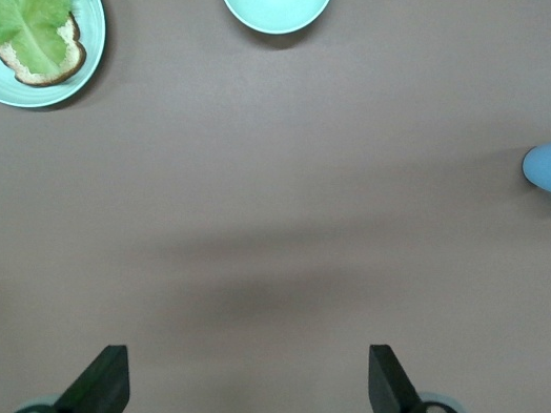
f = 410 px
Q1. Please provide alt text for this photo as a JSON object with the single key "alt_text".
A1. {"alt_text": "A view past two dark gripper fingers of a greyish-brown surface, with bread and lettuce on a pale green plate, part of another pale green dish, and a blue object at the right edge."}

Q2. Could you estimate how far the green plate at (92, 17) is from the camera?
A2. 500 mm.

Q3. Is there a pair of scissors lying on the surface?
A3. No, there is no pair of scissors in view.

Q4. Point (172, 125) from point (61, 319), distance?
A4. 319 mm.

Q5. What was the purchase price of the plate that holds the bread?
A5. The photo cannot show that.

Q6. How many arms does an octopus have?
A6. Eight arms

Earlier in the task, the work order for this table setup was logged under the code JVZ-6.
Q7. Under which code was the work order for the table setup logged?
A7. JVZ-6

